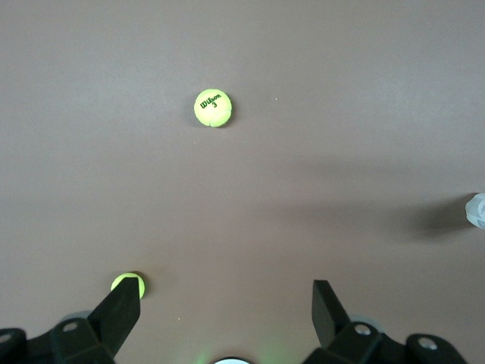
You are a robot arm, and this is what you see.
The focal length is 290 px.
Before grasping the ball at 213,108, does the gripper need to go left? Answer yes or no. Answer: yes
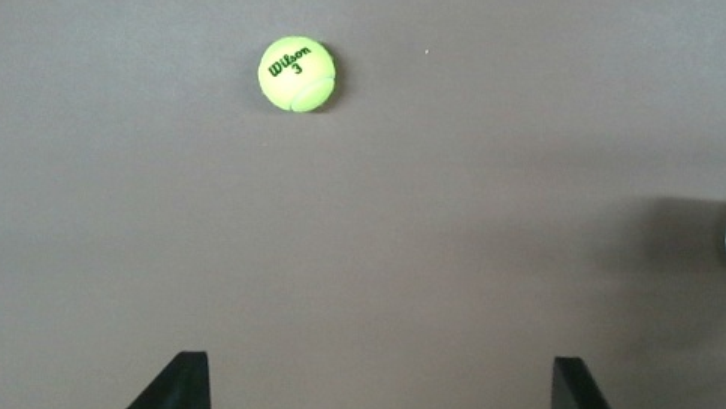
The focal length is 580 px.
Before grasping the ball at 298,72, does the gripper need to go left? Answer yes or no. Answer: yes
